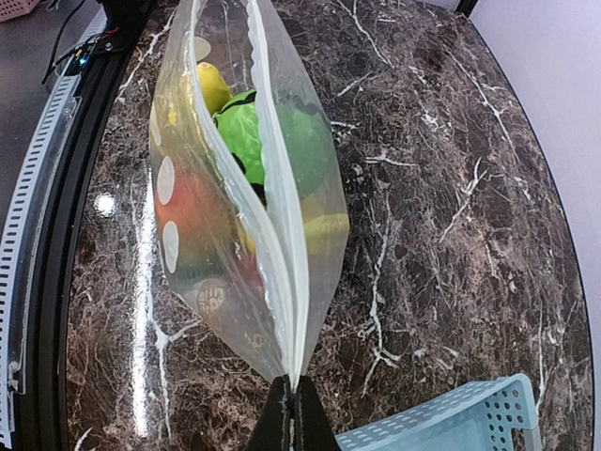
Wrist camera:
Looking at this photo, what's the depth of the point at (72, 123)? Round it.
It's roughly 37 centimeters from the lens.
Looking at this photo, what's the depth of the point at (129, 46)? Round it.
It's roughly 43 centimeters from the lens.
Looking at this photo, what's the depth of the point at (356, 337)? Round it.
It's roughly 31 centimeters from the lens.
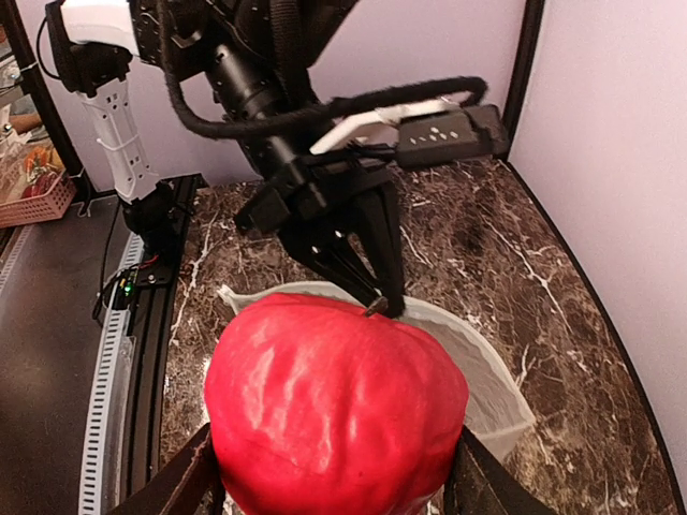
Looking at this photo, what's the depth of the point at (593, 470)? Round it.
It's roughly 35 centimeters from the lens.
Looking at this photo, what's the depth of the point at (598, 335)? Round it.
It's roughly 48 centimeters from the lens.
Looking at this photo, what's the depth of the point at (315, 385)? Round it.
It's roughly 7 centimeters from the lens.
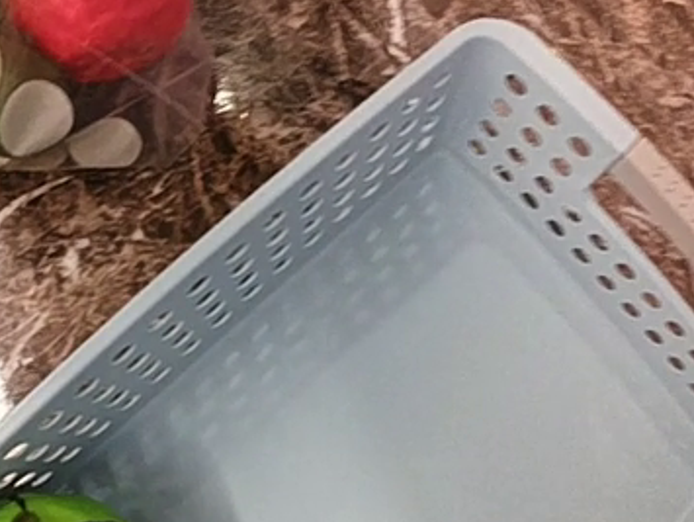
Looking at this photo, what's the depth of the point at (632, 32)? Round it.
It's roughly 31 centimeters from the lens.
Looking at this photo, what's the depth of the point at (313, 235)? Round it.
It's roughly 25 centimeters from the lens.
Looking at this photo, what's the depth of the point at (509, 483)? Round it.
It's roughly 25 centimeters from the lens.
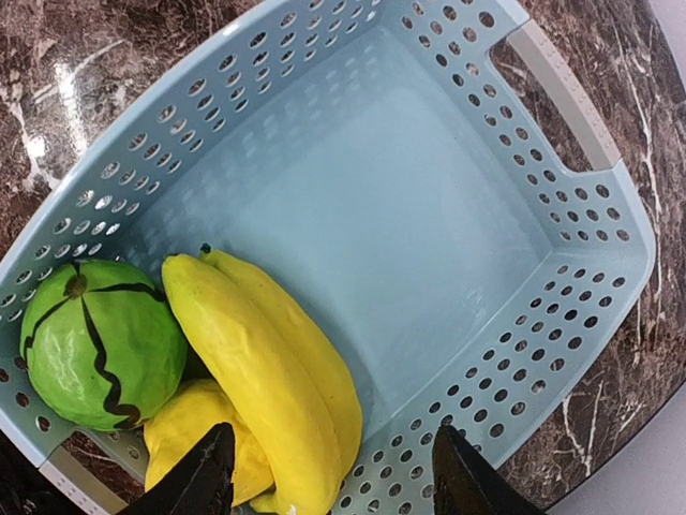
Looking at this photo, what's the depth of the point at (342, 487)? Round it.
It's roughly 19 centimeters from the lens.
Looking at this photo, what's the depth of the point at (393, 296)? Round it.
It's roughly 21 centimeters from the lens.
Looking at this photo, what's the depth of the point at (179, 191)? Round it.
It's roughly 19 centimeters from the lens.
